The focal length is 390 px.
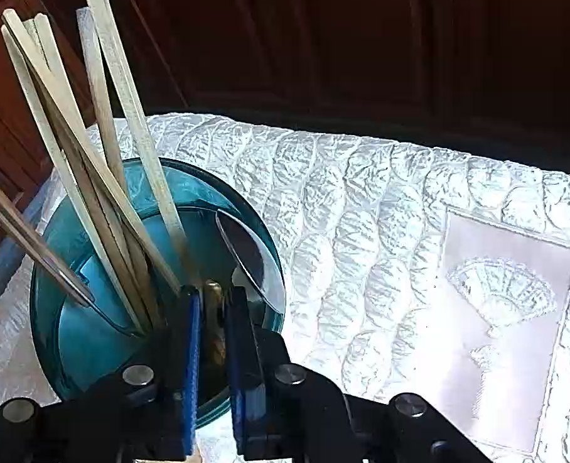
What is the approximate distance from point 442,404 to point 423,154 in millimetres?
161

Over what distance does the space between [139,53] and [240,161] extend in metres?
0.964

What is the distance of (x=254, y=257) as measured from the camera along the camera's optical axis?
15.8 cm

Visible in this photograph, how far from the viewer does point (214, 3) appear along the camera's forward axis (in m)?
0.804

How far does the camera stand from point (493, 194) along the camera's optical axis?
0.225 meters

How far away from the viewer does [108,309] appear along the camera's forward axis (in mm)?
191

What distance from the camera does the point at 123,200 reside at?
167 millimetres

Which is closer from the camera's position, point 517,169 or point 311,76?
point 517,169

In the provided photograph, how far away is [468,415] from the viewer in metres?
0.201

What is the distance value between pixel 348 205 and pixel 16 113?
1.180 m

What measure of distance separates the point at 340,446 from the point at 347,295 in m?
0.195

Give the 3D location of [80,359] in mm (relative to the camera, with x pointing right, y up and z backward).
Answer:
(-98, -66, -165)

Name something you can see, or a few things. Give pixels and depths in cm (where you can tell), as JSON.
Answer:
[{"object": "white quilted cloth", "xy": [388, 227], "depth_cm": 25.1}, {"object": "metal spoon", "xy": [244, 250], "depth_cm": 16.0}, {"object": "teal glass cup", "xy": [88, 332]}]

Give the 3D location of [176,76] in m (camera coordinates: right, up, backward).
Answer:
(-0.315, 0.468, -1.067)

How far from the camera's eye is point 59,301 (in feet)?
0.550

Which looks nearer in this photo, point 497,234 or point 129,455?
point 129,455

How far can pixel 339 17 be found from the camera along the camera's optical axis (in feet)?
2.444

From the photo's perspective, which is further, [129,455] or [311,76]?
[311,76]
